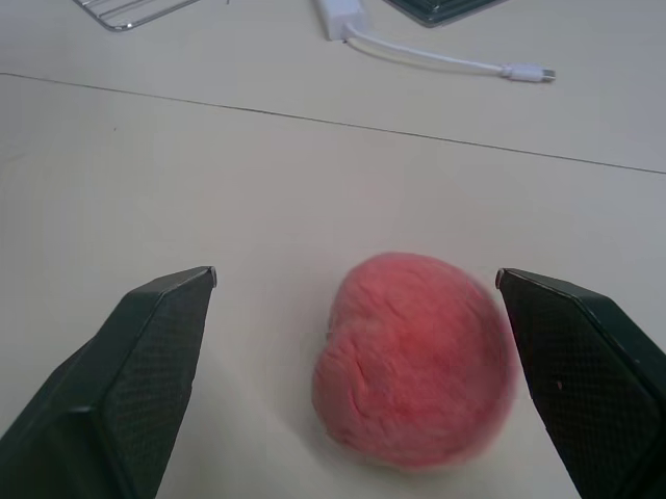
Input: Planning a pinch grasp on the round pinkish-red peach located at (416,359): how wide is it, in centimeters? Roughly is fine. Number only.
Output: 5
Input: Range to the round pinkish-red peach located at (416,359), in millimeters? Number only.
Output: 95
